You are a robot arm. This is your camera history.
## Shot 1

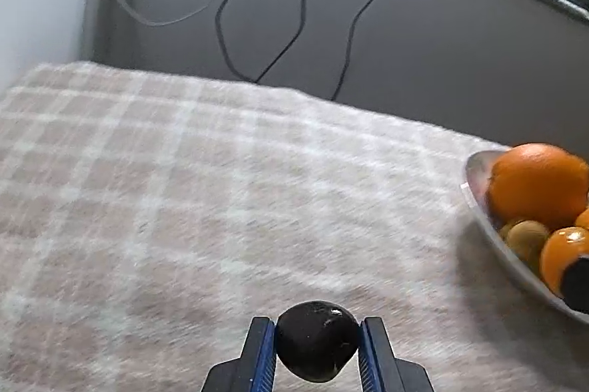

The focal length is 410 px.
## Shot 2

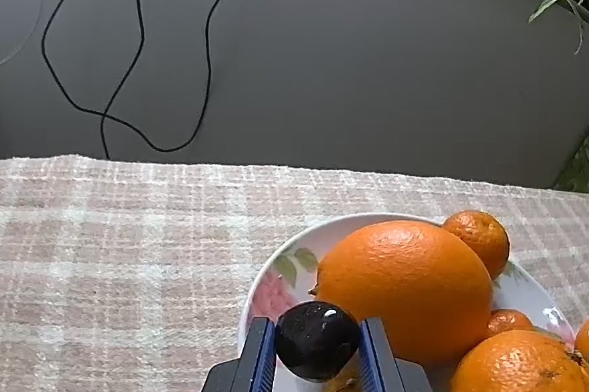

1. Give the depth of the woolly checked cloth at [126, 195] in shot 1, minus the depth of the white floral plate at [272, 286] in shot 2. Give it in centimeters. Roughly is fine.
4 cm
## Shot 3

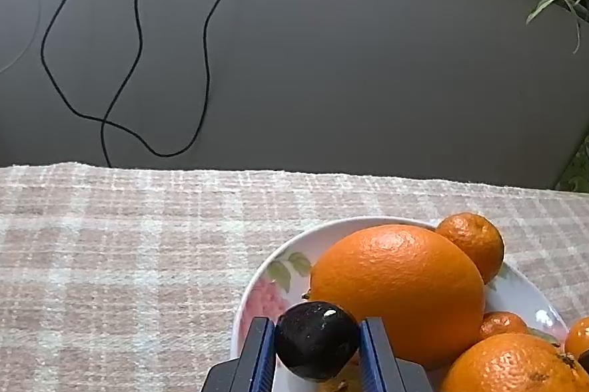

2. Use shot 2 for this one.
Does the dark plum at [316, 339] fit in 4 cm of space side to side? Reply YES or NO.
YES
